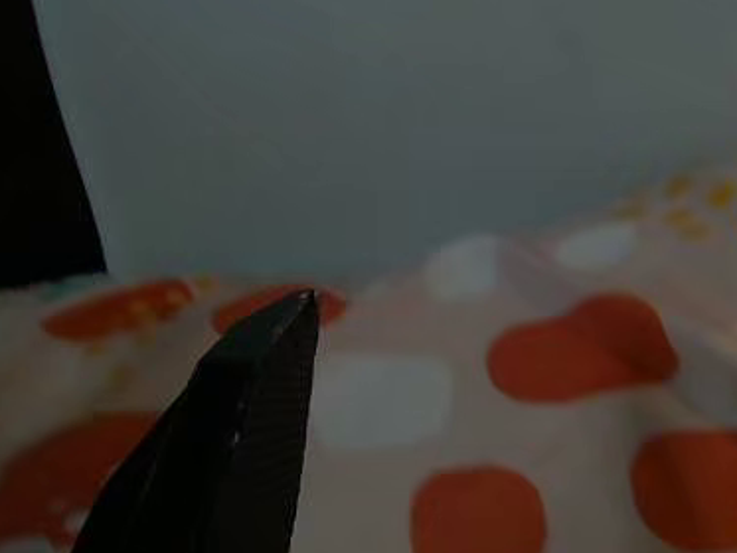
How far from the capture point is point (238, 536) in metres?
0.083

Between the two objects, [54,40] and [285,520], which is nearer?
[285,520]

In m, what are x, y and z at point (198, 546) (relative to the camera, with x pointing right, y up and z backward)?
(-0.014, -0.023, -0.074)

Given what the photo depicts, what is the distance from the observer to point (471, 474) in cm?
29.7

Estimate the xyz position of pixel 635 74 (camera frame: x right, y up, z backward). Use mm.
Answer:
(131, 100, -375)

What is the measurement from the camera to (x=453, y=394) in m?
0.329

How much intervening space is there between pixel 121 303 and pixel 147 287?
1.6 centimetres

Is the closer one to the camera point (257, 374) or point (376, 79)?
point (257, 374)

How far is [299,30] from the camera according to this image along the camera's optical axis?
401 mm

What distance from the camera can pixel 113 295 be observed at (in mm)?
443

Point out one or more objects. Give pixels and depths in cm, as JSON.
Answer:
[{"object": "backrest", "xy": [372, 4], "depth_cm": 38.6}, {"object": "pillow", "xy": [494, 498], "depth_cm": 28.7}]

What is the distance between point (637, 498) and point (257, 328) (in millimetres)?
203

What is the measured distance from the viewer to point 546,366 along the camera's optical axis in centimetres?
32.1

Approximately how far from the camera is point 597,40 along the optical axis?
14.61 inches

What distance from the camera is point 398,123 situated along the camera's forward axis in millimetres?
411

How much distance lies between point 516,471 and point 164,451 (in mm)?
226

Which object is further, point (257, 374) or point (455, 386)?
point (455, 386)

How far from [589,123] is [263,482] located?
33.8 centimetres
